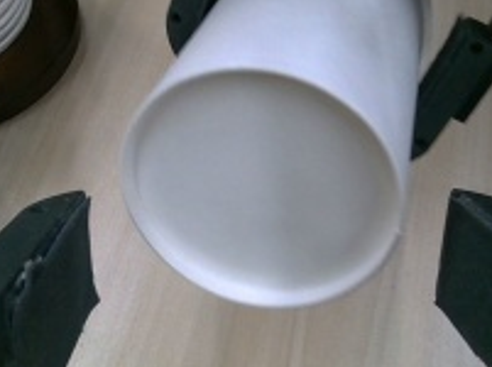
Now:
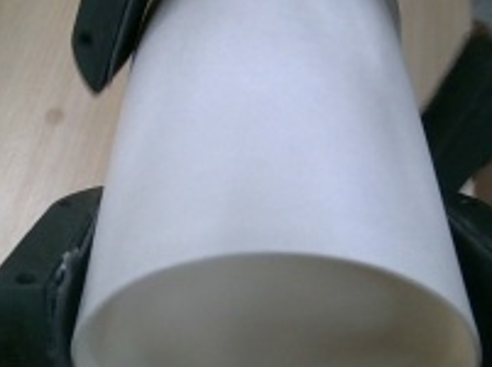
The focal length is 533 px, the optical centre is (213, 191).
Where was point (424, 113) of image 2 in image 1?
moved
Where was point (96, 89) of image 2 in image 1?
moved
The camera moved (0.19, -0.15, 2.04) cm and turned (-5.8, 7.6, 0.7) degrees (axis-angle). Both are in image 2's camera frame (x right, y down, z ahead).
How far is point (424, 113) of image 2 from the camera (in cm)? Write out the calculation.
In image 1: it moved, so can't triangulate
Depth ~ 11.7 cm
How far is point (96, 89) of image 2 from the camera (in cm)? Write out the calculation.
In image 1: it moved, so can't triangulate
Depth ~ 11.3 cm
